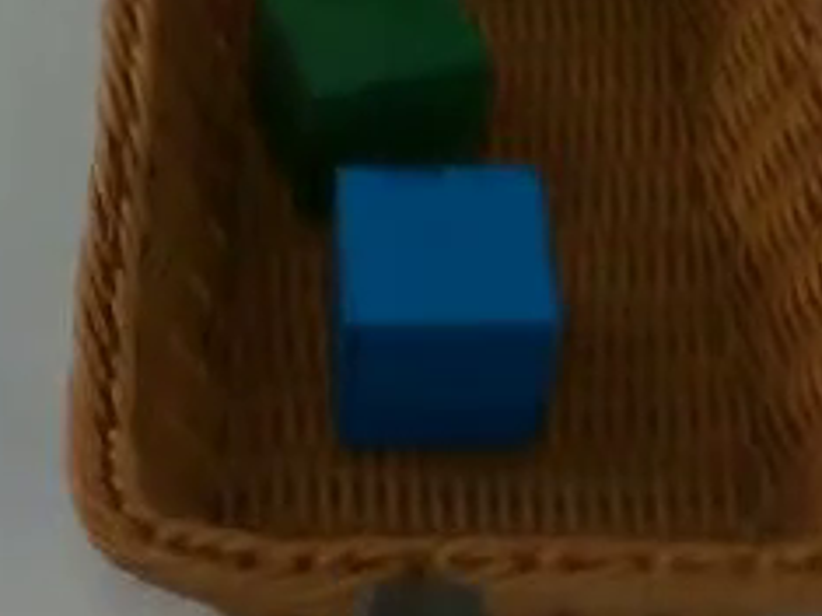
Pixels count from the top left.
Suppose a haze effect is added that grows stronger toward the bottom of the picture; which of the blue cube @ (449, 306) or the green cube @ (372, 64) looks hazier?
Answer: The blue cube.
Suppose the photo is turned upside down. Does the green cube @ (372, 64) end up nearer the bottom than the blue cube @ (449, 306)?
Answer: Yes.
